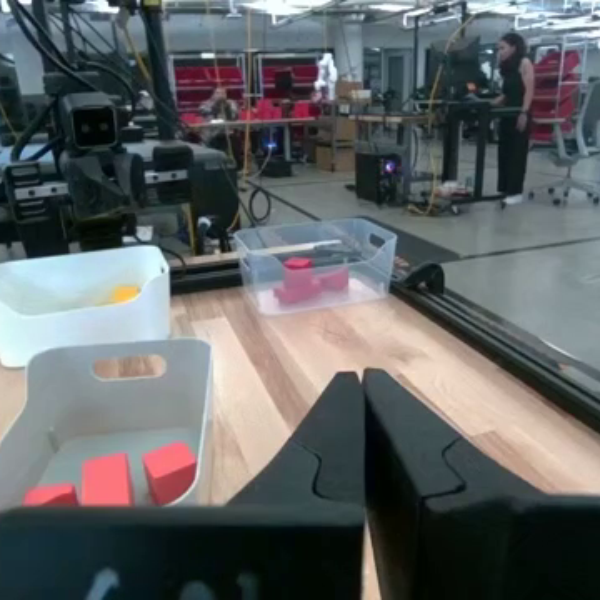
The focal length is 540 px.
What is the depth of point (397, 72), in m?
4.863
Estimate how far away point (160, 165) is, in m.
0.568
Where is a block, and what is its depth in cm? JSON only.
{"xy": [104, 472], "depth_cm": 34.8}
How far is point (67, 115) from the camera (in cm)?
52.5
